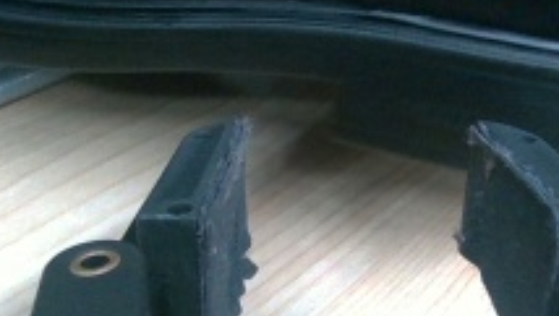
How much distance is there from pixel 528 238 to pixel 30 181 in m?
0.144

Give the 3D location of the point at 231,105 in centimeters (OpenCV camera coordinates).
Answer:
(-1.7, -1.8, 20.0)

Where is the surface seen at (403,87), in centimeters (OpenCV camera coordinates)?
(2.9, -1.6, 13.0)

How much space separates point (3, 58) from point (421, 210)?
0.132 m

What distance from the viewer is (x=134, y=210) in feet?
0.567

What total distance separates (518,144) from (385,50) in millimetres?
42

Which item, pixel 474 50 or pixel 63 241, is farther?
pixel 63 241

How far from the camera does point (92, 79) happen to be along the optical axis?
0.648 feet

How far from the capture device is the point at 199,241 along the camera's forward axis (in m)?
0.072

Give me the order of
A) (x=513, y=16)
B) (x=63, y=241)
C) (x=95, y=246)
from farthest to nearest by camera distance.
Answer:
(x=63, y=241), (x=513, y=16), (x=95, y=246)

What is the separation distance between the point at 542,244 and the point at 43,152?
150 mm

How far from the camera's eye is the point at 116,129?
0.188 m

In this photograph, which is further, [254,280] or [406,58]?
[254,280]

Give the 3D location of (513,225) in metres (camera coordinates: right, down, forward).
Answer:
(0.036, 0.010, 0.086)

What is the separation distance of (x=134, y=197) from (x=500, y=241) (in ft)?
0.381

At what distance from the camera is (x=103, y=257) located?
7.1 centimetres

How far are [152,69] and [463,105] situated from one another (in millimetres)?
73

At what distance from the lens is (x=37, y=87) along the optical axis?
19.1 cm

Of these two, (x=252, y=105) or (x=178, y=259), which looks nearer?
(x=178, y=259)

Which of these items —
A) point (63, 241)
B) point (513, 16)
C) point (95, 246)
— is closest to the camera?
point (95, 246)

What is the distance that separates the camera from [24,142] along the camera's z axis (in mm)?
180

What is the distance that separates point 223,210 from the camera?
3.32 inches

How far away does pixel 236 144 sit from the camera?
9.6cm
